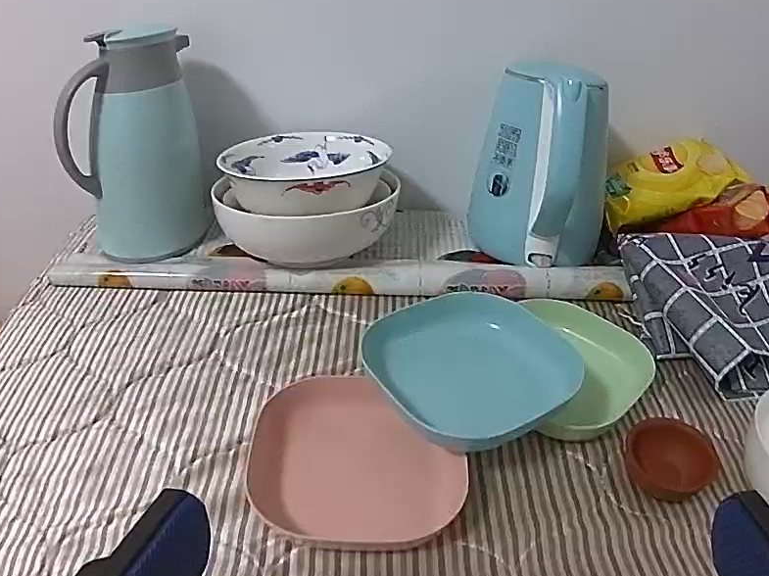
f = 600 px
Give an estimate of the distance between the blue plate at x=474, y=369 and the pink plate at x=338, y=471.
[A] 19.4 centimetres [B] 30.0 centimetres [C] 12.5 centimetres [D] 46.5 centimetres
[C] 12.5 centimetres
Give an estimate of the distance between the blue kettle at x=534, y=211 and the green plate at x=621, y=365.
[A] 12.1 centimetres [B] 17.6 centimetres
[B] 17.6 centimetres
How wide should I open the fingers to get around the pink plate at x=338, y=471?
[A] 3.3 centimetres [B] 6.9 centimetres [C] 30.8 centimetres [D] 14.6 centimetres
[D] 14.6 centimetres
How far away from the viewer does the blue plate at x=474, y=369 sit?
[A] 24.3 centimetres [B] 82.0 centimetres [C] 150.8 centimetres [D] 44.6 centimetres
[D] 44.6 centimetres
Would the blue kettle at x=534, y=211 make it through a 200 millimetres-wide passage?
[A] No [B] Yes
[B] Yes
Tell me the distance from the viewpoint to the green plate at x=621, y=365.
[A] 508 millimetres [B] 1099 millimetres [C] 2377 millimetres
[A] 508 millimetres
